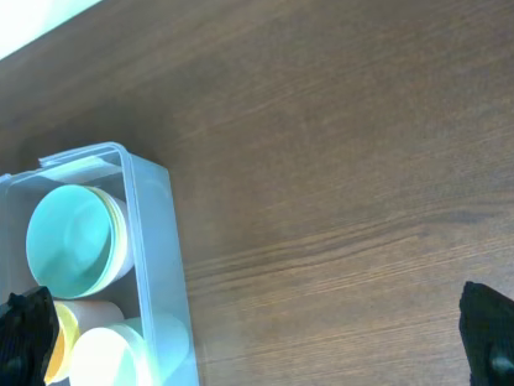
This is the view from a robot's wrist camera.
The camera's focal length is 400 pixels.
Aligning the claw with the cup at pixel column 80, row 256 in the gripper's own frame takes 0.20 m left and 0.23 m down.
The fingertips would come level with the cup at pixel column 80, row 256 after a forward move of 0.31 m.
